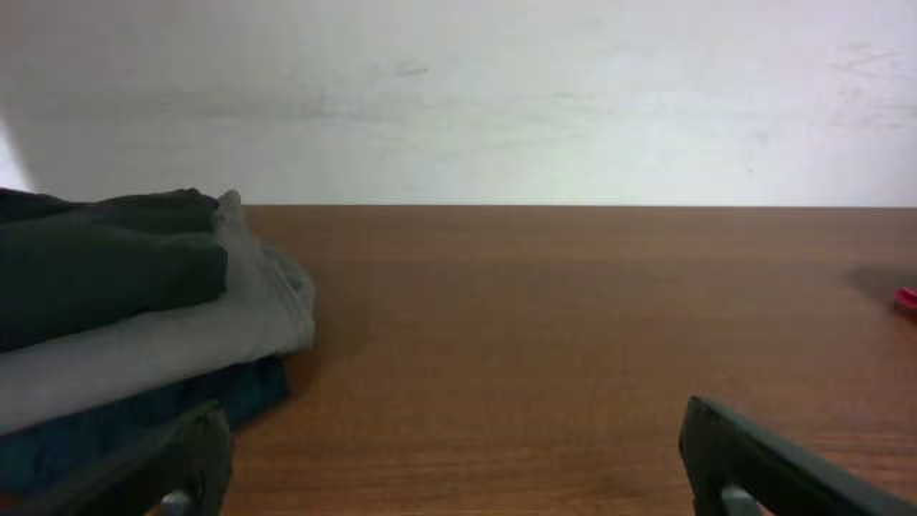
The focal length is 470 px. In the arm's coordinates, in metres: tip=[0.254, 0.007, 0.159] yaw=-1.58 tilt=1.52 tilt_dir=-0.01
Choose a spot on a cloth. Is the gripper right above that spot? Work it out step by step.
Cloth: at (106, 260)
Going straight down, the gripper lands: below the picture
Gap right in the picture ≈ -0.208 m
Gap up in the picture ≈ 0.170 m
Picture right, in the arm's axes = (cos(yaw), sin(yaw)) = (cos(-1.58), sin(-1.58)) = (-0.009, -1.000)
Picture up, in the arm's axes = (-sin(yaw), cos(yaw)) = (1.000, -0.009)
Move = gap right * picture right + gap up * picture up = -0.208 * (-0.009, -1.000) + 0.170 * (1.000, -0.009) = (0.172, 0.206) m
Goal = tip + move = (0.254, 0.007) + (0.172, 0.206) = (0.426, 0.213) m
Length of the move = sqrt(0.172^2 + 0.206^2) = 0.268 m
Lined up (within 0.02 m)? 0.268 >= 0.02, so no
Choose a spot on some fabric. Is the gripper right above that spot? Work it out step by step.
Fabric: at (46, 450)
Going straight down, the gripper lands: below the picture
Gap right in the picture ≈ -0.219 m
Gap up in the picture ≈ 0.099 m
Picture right, in the arm's axes = (cos(yaw), sin(yaw)) = (cos(-1.58), sin(-1.58)) = (-0.009, -1.000)
Picture up, in the arm's axes = (-sin(yaw), cos(yaw)) = (1.000, -0.009)
Move = gap right * picture right + gap up * picture up = -0.219 * (-0.009, -1.000) + 0.099 * (1.000, -0.009) = (0.101, 0.218) m
Goal = tip + move = (0.254, 0.007) + (0.101, 0.218) = (0.355, 0.225) m
Length of the move = sqrt(0.101^2 + 0.218^2) = 0.240 m
Lined up (within 0.02 m)? 0.240 >= 0.02, so no
